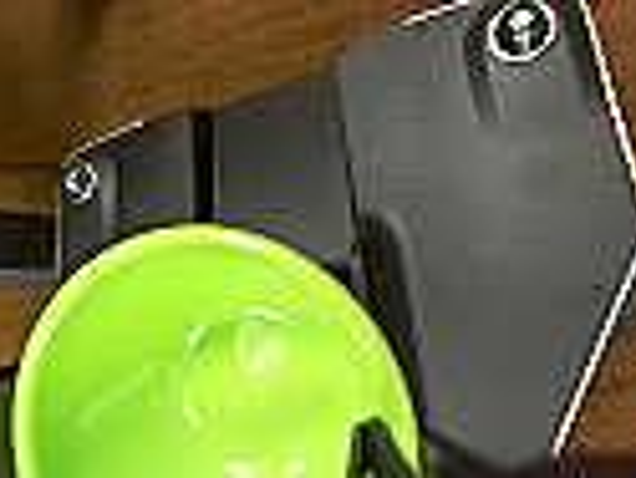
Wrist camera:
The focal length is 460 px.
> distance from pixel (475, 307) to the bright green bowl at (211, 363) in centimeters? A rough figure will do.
27cm
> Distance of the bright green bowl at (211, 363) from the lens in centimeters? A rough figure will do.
17cm
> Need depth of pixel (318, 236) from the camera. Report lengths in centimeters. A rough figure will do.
48cm
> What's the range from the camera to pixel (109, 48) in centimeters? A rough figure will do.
92cm
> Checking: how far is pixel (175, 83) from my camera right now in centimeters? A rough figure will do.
83cm
